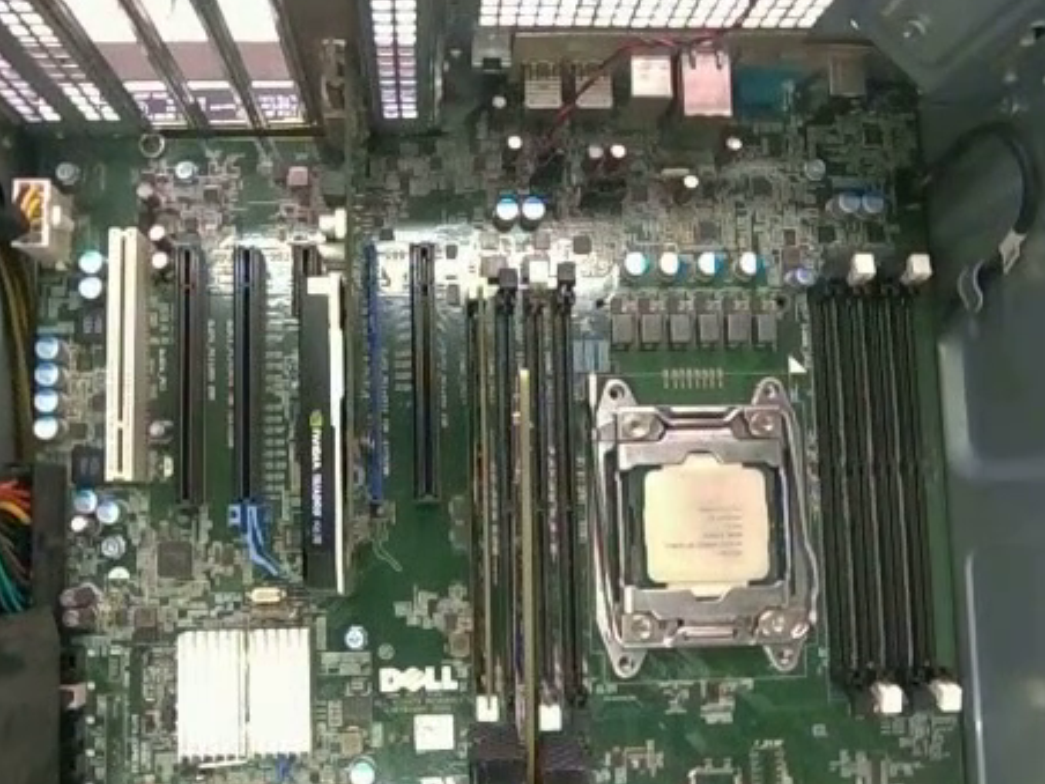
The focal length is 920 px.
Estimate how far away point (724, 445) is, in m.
0.319
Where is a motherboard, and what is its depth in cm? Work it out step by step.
Pixel: (620, 516)
Opposite edges: (73, 528), (939, 478)
Apparent size = sqrt((939 - 73)^2 + (528 - 478)^2) = 867 px
Actual size ≈ 30.2 cm
Distance = focal length * actual size / apparent size = 920 * 30.2 / 867 = 32.0 cm
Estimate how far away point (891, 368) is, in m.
0.329
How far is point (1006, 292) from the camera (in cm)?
29.8
